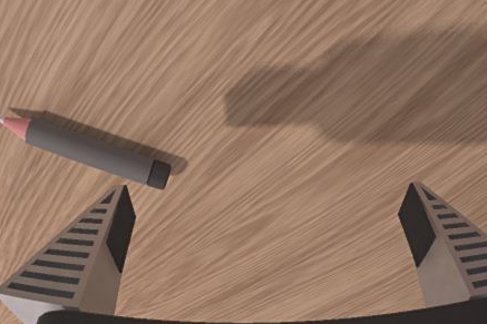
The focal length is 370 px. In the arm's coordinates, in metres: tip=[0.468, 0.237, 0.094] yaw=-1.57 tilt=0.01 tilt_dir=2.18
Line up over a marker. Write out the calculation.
Marker: pixel (90, 151)
Spot straight below the gripper: (266, 123)
Gap right in the image: about -0.086 m
Gap up in the image: about -0.009 m
Image right, in the arm's axes = (cos(yaw), sin(yaw)) = (cos(-1.57), sin(-1.57)) = (0.001, -1.000)
Image up, in the arm's axes = (-sin(yaw), cos(yaw)) = (1.000, 0.001)
Move = gap right * image right + gap up * image up = -0.086 * (0.001, -1.000) + (-0.009) * (1.000, 0.001) = (-0.009, 0.086) m
New position = tip + move = (0.468, 0.237) + (-0.009, 0.086) = (0.459, 0.323) m
Length of the move = sqrt((-0.009)^2 + 0.086^2) = 0.086 m
Lined up already (within 0.02 m)? 0.086 >= 0.02, so no
